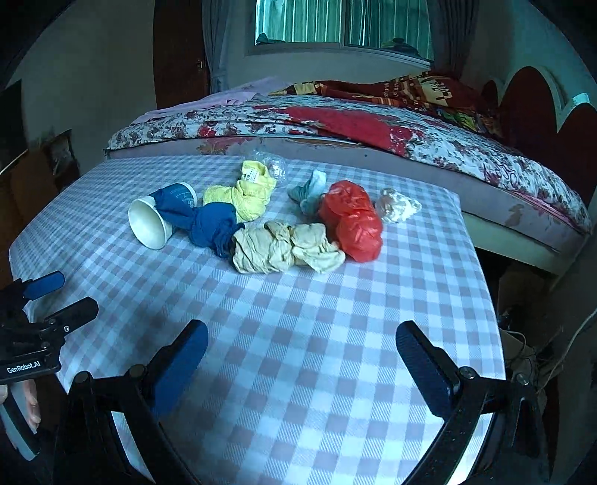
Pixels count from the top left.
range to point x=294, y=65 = 54.6 inches
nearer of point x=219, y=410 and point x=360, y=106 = point x=219, y=410
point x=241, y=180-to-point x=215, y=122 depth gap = 9.8 inches
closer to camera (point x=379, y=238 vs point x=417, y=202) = point x=379, y=238
